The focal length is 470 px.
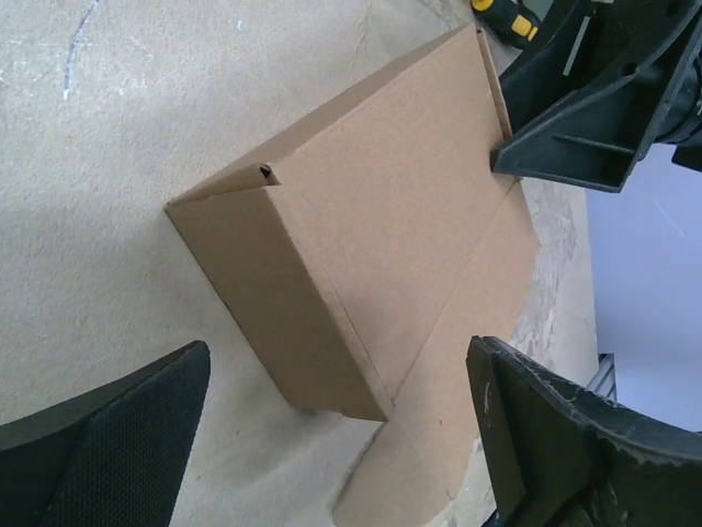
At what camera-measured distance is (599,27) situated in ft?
0.918

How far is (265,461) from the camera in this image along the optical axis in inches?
7.17

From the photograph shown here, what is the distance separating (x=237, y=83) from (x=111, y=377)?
11.4cm

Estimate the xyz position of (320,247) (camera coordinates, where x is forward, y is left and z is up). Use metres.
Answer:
(0.139, 0.009, 0.005)

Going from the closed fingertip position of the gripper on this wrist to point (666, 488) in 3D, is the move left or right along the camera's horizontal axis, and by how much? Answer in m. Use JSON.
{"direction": "right", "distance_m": 0.042}

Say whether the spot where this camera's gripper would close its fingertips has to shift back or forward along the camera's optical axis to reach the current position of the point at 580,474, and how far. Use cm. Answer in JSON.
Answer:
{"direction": "back", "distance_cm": 6.6}

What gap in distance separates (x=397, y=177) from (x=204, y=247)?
0.236 feet

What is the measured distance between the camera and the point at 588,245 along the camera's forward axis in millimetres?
626

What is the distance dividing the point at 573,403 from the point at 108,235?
132 mm

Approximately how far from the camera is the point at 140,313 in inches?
5.82

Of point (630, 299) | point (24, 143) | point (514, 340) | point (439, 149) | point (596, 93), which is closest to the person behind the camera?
point (24, 143)

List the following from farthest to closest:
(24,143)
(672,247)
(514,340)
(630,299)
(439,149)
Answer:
1. (630,299)
2. (672,247)
3. (514,340)
4. (439,149)
5. (24,143)

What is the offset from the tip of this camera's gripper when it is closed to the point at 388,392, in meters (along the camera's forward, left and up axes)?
(0.011, -0.015, -0.018)

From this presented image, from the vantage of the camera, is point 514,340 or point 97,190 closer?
point 97,190

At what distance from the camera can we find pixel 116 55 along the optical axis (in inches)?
5.79

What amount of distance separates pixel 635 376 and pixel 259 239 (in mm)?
707

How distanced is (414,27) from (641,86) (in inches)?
5.31

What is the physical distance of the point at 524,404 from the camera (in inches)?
4.43

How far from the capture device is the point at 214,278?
0.540 feet

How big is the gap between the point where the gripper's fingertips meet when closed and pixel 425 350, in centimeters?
4.4

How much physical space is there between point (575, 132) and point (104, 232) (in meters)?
0.229

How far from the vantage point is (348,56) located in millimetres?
237

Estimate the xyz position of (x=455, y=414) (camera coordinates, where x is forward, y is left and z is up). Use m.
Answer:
(0.192, -0.043, -0.062)

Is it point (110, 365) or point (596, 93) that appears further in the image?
point (596, 93)

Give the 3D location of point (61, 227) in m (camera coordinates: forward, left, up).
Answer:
(0.132, 0.080, 0.010)

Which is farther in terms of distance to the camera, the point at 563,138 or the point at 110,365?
the point at 563,138

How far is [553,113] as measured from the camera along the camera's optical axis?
24.0cm
